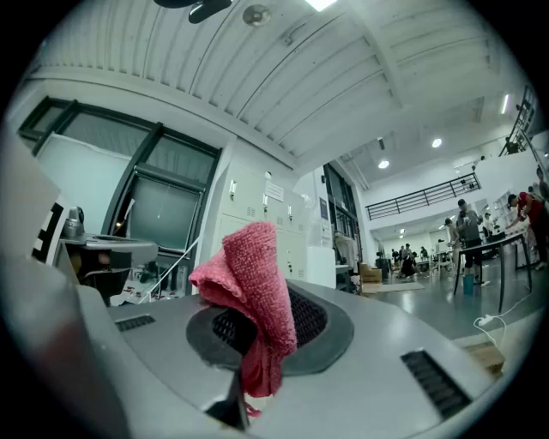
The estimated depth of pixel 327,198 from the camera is 283 cm.
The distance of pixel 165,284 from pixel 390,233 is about 663 cm.
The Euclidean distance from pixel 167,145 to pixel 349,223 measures 520 cm.
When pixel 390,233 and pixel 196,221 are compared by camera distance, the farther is pixel 390,233.
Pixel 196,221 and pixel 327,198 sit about 261 cm from each other.
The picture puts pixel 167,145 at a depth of 132 cm.
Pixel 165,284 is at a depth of 107 cm.
